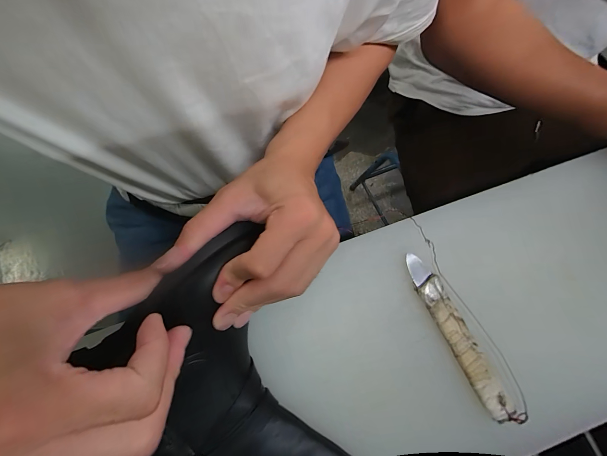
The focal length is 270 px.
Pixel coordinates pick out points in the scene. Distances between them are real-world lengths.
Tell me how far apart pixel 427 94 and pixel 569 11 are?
0.634ft

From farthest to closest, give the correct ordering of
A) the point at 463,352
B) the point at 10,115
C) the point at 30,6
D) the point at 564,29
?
the point at 564,29, the point at 463,352, the point at 10,115, the point at 30,6

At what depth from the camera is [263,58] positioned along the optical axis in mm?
193

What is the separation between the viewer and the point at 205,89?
202mm

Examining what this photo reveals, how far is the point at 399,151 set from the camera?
601mm

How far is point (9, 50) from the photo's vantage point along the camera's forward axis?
0.15 m

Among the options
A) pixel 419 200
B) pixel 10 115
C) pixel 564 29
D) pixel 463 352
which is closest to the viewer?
pixel 10 115

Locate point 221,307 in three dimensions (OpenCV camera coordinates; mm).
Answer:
(-61, 59, 201)

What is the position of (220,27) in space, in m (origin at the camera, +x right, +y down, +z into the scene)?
(-0.051, -0.122, 0.165)

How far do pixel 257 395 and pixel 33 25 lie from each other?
0.28m

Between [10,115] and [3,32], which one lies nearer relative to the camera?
[3,32]

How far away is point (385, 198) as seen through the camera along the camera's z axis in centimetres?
112.7

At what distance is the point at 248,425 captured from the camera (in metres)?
0.21

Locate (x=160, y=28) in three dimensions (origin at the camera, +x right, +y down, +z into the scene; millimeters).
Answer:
(-83, -115, 157)

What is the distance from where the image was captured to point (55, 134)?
0.20 m

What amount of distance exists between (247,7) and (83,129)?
150mm

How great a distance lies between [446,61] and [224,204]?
0.36 meters

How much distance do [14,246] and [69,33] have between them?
4.463ft

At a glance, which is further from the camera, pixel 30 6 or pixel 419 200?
pixel 419 200

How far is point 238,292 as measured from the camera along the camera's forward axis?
0.20 meters

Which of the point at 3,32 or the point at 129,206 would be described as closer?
the point at 3,32

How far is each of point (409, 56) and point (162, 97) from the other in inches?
19.87

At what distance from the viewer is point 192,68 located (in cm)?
18.4
